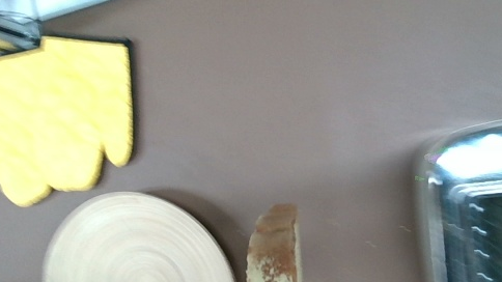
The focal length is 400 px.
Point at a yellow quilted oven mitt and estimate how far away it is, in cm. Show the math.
Pixel: (57, 100)
Opposite edges: (48, 38), (76, 190)
Size in pixels = sqrt((76 - 48)**2 + (190 - 38)**2) = 155 px
Physical size ~ 22.9 cm
Depth = focal length * physical size / size in pixels = 400 * 22.9 / 155 = 59.1 cm
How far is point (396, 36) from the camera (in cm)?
50.5
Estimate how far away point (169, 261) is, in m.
0.576
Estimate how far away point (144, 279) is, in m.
0.590
